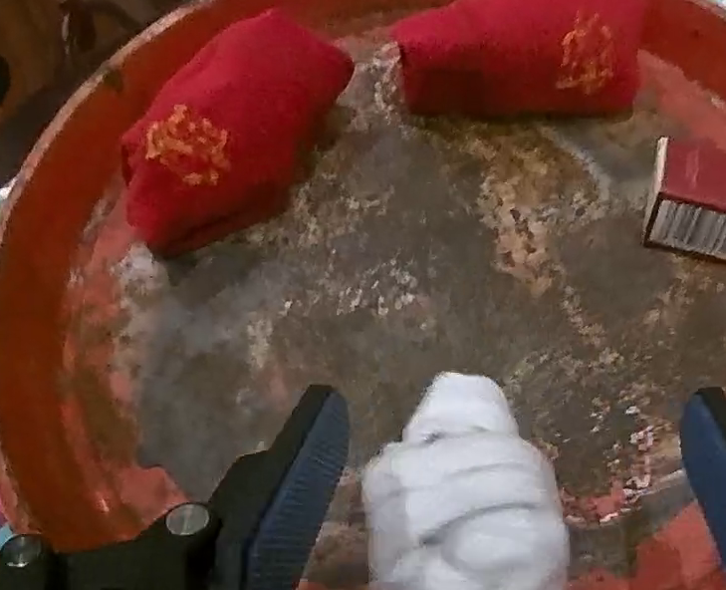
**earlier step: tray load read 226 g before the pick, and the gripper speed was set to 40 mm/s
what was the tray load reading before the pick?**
the tray load read 226 g before the pick.

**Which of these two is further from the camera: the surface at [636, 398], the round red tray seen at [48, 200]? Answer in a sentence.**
For the surface at [636, 398] versus the round red tray seen at [48, 200], the deeper object is the round red tray seen at [48, 200].

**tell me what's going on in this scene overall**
a gripper with blue-padded jaws is held over a round red tray whose surface is badly worn and scuffed. a rolled-up white cloth item sits between the jaws, and two red fabric bundles with gold-coloured markings lie near the far edge. a small reddish box with striped sides is over on the right.

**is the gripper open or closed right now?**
it's open

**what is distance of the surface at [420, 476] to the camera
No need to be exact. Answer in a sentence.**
From the viewpoint of this photo, the surface at [420, 476] is 13 cm away.

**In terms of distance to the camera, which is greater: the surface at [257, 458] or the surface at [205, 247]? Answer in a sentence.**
Of the surface at [257, 458] and the surface at [205, 247], the one with the larger depth is the surface at [205, 247].

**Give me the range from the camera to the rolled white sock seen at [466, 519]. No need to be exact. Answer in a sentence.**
In this image, the depth of the rolled white sock seen at [466, 519] is roughly 13 cm.

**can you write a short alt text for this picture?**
a gripper reaches toward a rolled white cloth item on a worn round red tray with red bundles and a small box.

